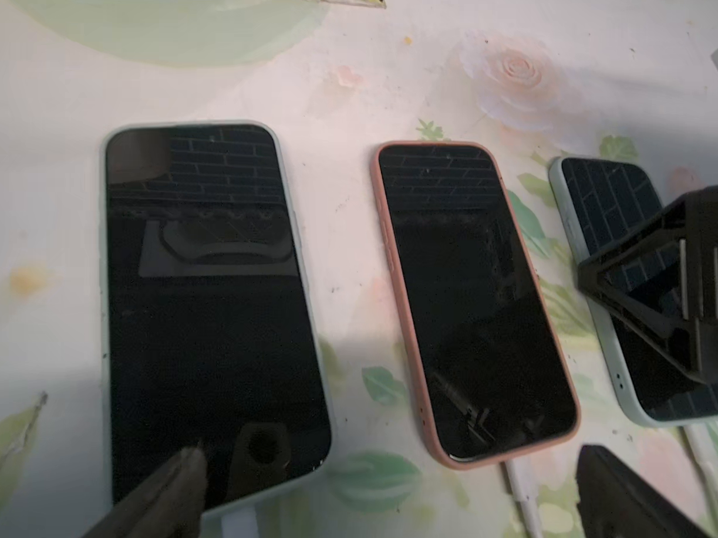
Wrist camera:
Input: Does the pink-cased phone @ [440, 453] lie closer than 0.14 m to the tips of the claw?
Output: yes
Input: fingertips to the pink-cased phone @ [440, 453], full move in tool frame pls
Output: right: 0.020 m, down: 0.054 m, forward: 0.038 m
